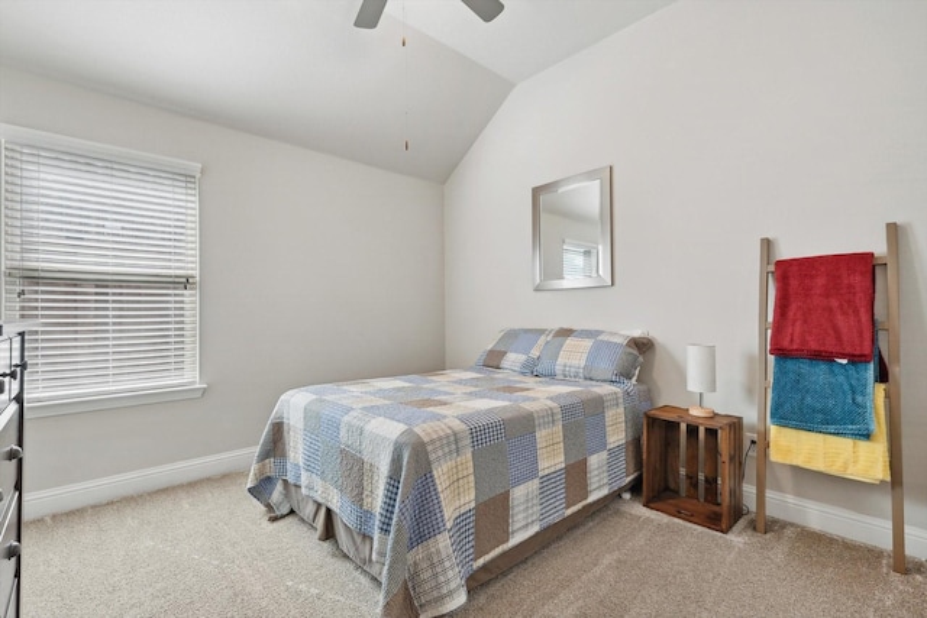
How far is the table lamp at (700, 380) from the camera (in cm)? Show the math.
Endpoints: (700, 344), (700, 417)
True size ≈ 38.9 cm
Size in the image = 417 − 344 = 73 px
Focal length ≈ 440 px
Depth = focal length × true size / size in the image = 440 × 38.9 / 73 = 234.5 cm
